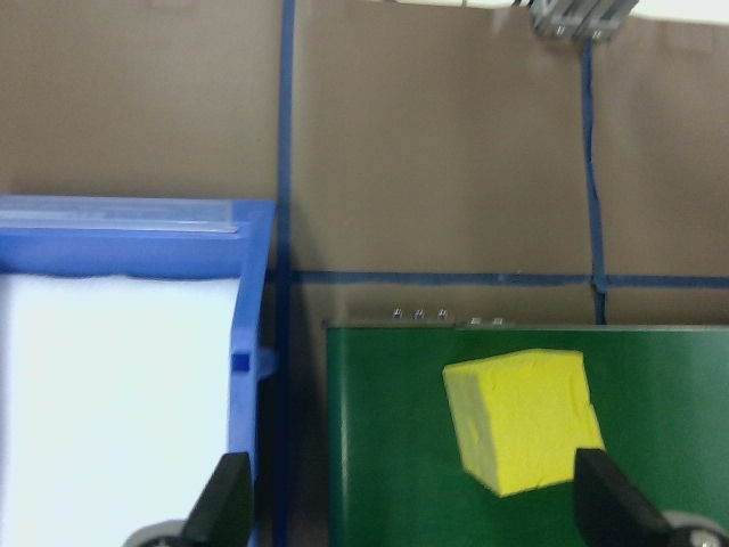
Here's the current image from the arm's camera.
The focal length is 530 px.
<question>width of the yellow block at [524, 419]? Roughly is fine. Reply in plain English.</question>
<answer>For the yellow block at [524, 419], the width is 0.08 metres.</answer>
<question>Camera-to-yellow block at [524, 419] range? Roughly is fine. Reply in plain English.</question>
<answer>Along the camera's viewing axis, the yellow block at [524, 419] is 0.29 metres out.</answer>
